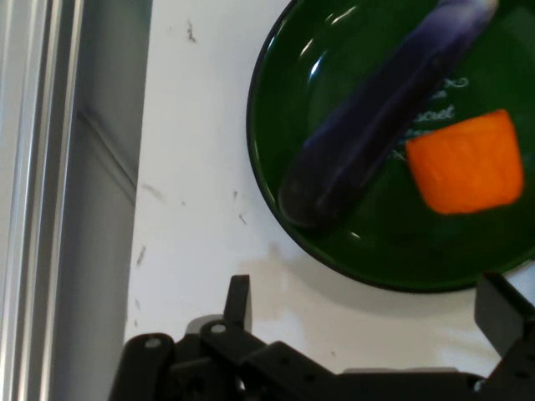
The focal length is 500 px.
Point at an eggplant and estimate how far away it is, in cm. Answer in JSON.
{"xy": [328, 175], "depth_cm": 31.4}
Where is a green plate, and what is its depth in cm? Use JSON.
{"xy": [323, 45], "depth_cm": 36.6}
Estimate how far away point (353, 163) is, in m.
0.315
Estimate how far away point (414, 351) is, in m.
0.338
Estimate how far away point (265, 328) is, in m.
0.375
